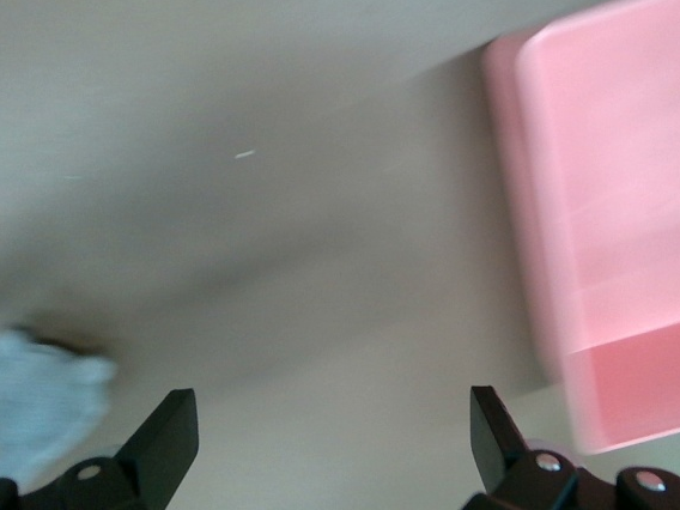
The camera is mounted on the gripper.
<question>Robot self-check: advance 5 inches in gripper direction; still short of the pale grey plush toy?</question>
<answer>yep</answer>
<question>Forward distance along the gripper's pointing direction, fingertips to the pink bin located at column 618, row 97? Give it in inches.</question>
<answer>7.8</answer>
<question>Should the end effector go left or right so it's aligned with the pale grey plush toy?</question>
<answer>left</answer>
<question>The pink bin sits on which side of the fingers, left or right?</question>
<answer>right</answer>
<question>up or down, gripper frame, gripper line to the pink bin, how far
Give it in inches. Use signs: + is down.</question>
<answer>-5.3</answer>
